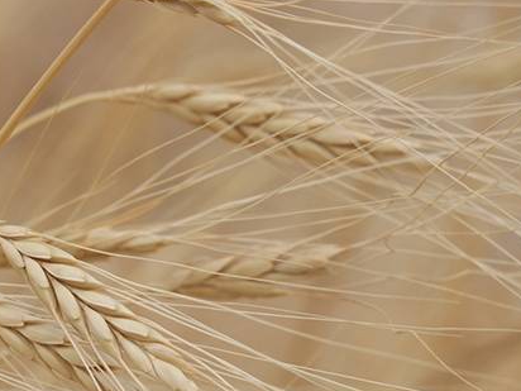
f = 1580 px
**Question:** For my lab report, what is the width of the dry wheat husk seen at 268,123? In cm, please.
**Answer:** Looks like 1.1 cm.

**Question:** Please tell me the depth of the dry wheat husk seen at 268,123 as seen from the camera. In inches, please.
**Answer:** Close to 15.9 in.

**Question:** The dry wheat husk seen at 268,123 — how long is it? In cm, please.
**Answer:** 8.5 cm or so.

